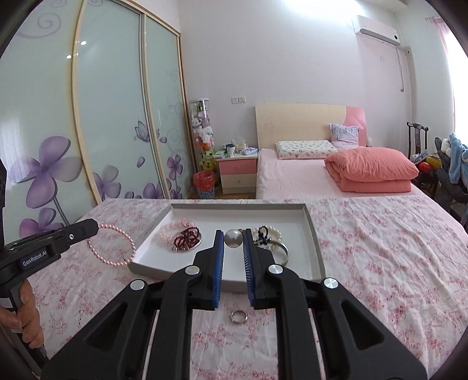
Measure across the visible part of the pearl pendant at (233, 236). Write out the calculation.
Real span ~ 1.4 cm
Edge pixels: (233, 229), (233, 248)
Span in pixels = 248 - 229 = 19 px
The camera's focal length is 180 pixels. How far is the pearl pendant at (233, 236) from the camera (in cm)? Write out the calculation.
Distance from the camera = focal length * real span / span in pixels = 180 * 1.4 / 19 = 13.3 cm
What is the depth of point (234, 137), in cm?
225.7
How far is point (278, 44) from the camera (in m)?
1.66
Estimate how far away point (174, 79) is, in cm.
179.3
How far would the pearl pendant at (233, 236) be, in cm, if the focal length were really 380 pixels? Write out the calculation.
Distance from the camera = focal length * real span / span in pixels = 380 * 1.4 / 19 = 28.0 cm
